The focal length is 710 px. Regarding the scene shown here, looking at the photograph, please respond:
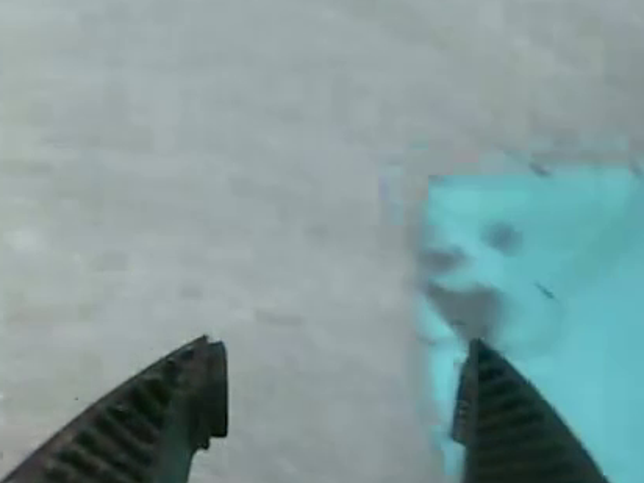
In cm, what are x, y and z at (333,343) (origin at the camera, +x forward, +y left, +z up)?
(25.5, -0.4, -3.7)

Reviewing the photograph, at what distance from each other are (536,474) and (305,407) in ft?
0.534

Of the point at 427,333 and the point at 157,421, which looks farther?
the point at 427,333

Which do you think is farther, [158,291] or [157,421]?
[158,291]

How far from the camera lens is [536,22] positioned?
26.6cm

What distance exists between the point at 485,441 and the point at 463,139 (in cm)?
17.3

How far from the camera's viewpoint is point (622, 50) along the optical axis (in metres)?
0.271

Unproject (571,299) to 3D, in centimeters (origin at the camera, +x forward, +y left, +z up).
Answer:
(25.5, -8.7, -2.0)

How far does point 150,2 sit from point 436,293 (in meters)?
0.142

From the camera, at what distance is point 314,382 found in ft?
0.834

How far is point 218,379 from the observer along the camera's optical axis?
125mm

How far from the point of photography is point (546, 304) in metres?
0.254

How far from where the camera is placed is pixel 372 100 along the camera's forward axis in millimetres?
258

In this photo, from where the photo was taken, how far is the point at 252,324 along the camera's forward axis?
25.1 cm

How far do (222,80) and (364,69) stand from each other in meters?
0.051

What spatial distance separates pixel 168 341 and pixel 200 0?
12.0cm

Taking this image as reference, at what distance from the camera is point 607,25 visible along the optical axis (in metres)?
0.270

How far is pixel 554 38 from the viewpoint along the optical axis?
0.876 ft

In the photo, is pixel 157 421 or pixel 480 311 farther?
pixel 480 311

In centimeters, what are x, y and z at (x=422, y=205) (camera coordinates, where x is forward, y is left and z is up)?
(26.0, -3.6, 1.3)

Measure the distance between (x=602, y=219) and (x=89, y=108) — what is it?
180 millimetres
